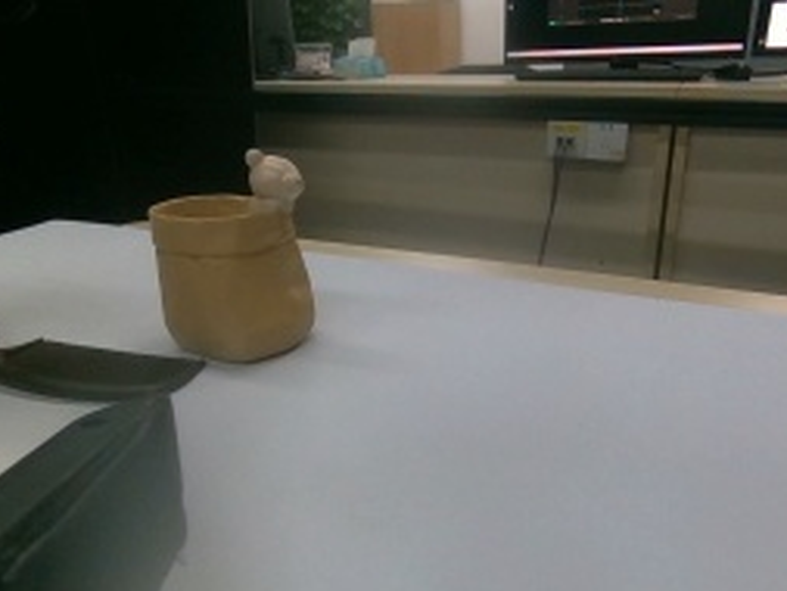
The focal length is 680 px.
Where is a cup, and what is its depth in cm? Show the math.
Location: (234, 281)
Edge pixels: (161, 266), (300, 251)
Size in the image = √((300 - 161)² + (266 - 251)²) = 140 px
True size ≈ 7.2 cm
Distance = focal length · true size / size in the image = 680 · 7.2 / 140 = 35.0 cm
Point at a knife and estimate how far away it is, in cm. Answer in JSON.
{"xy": [76, 371], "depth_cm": 34.7}
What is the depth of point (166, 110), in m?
1.211
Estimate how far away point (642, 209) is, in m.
1.474
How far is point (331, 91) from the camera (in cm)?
162.3
